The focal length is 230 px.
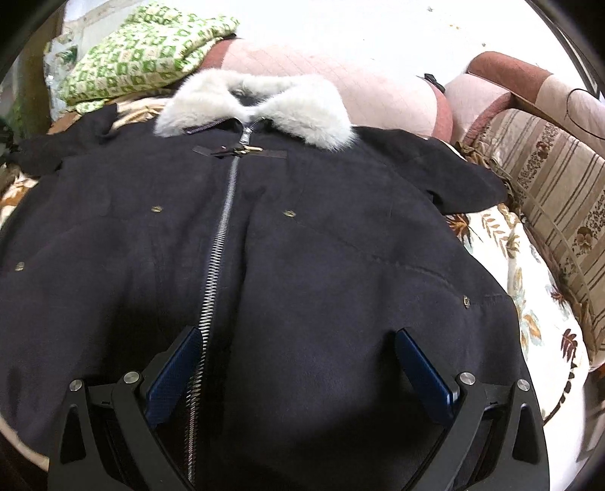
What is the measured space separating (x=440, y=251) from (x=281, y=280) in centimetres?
13.0

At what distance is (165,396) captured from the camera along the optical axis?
65mm

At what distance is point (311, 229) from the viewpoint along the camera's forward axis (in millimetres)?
175

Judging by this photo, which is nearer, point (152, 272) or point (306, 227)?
point (152, 272)

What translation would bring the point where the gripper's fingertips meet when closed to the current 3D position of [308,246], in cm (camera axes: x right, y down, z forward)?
(0.5, -4.6, 2.8)

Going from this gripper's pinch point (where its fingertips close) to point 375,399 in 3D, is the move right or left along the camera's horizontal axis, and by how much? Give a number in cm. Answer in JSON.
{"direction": "right", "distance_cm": 3.4}

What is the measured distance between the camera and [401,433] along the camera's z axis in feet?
0.248

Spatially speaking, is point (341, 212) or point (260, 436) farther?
point (341, 212)

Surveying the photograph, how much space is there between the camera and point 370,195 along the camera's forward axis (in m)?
0.233

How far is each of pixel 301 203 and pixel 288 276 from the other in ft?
0.320

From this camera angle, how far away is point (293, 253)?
147 mm

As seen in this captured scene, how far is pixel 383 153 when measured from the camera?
319 millimetres

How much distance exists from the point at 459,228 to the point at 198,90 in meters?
0.477

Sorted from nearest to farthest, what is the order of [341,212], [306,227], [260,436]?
1. [260,436]
2. [306,227]
3. [341,212]

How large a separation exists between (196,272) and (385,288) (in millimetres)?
121

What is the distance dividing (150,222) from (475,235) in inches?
15.44

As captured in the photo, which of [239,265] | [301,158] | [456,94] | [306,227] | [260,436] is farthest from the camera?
[456,94]

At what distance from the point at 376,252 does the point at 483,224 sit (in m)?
0.314

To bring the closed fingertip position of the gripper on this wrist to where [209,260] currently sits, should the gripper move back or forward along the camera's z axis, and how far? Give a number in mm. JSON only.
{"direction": "forward", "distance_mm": 25}

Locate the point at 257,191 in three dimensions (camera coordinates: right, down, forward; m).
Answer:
(-0.041, -0.068, 0.220)

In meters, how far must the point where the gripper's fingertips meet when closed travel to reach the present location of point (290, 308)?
0.020

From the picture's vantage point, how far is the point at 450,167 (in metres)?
0.274

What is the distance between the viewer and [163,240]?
0.481 ft

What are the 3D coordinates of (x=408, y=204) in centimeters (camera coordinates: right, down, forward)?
(11.9, -6.1, 22.9)

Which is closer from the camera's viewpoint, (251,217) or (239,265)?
(239,265)

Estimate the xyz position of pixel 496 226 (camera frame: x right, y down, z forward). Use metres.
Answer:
(0.379, -0.065, 0.323)

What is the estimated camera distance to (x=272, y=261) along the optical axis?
0.136 meters
